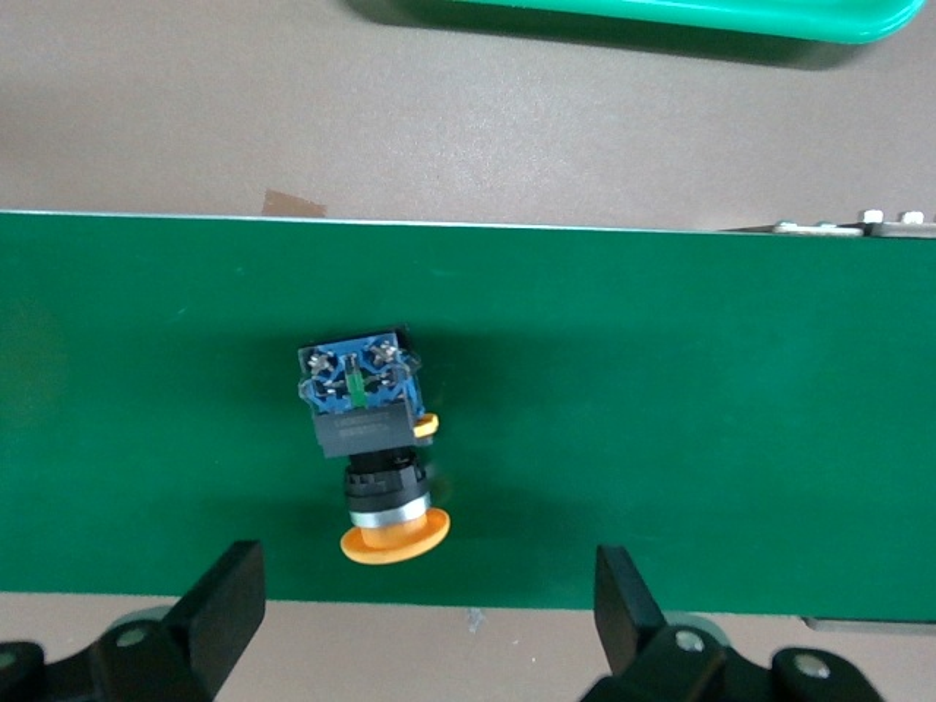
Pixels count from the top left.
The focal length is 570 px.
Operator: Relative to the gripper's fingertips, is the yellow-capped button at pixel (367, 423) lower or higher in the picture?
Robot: The yellow-capped button at pixel (367, 423) is higher in the picture.
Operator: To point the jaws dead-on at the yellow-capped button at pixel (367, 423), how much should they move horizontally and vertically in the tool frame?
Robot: To center the yellow-capped button at pixel (367, 423) on the tool axis, the gripper moves 0.022 metres left and 0.035 metres up.
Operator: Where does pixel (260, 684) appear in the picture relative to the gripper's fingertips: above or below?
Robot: In the picture, pixel (260, 684) is below the gripper's fingertips.
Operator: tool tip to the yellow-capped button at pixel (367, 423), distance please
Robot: Distance from the claw tips to the yellow-capped button at pixel (367, 423) is estimated at 0.046 metres.
